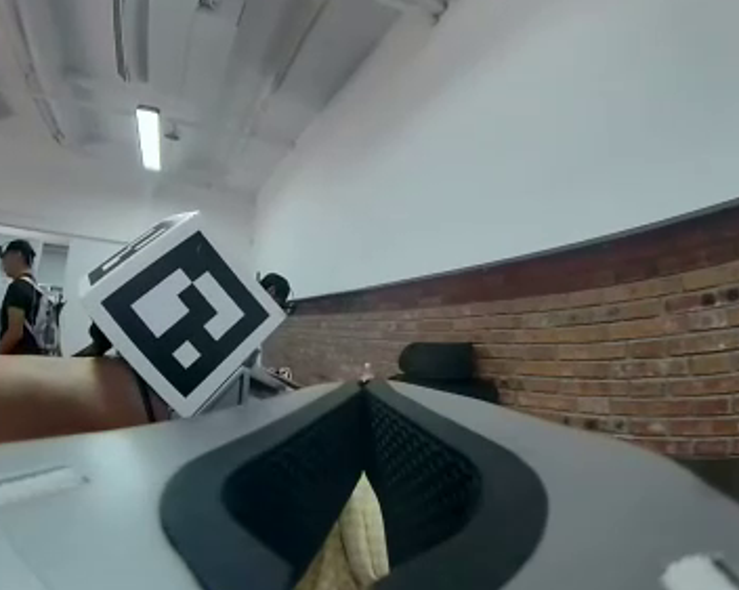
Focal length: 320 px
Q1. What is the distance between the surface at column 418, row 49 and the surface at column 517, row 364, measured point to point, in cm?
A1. about 168.0 cm

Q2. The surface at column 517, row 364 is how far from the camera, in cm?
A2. about 117.0 cm

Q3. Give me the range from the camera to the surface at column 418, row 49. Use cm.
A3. about 141.9 cm

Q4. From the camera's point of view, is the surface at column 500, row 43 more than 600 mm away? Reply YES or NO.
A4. YES

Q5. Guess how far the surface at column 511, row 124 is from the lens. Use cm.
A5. about 101.4 cm

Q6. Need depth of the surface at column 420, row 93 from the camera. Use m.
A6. about 1.428 m

